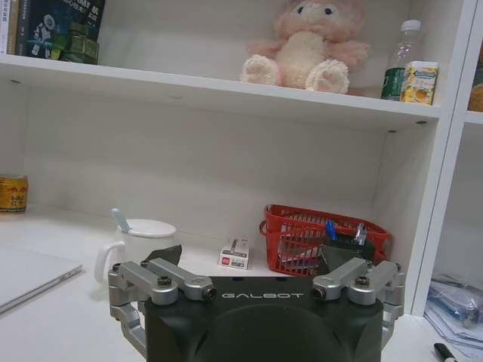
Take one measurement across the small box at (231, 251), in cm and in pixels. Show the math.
Actual size ≈ 5.6 cm
Endpoints: (221, 250), (248, 254)
Size in pixels = √((248 - 221)² + (254 - 250)²) = 27 px
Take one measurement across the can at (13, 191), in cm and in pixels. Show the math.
Actual size ≈ 9.2 cm
Endpoints: (13, 174), (13, 213)
Size in pixels = 213 - 174 = 39 px
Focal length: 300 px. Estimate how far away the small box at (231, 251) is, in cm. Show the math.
Distance = focal length · actual size / size in pixels = 300 · 5.6 / 27 = 62.2 cm
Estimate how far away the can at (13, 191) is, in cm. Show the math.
Distance = focal length · actual size / size in pixels = 300 · 9.2 / 39 = 70.8 cm
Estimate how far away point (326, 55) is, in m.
0.599
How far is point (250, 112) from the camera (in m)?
0.690
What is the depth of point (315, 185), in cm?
73.3
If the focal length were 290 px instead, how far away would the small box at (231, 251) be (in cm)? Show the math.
Distance = focal length · actual size / size in pixels = 290 · 5.6 / 27 = 60.1 cm
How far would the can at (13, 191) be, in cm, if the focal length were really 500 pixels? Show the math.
Distance = focal length · actual size / size in pixels = 500 · 9.2 / 39 = 117.9 cm
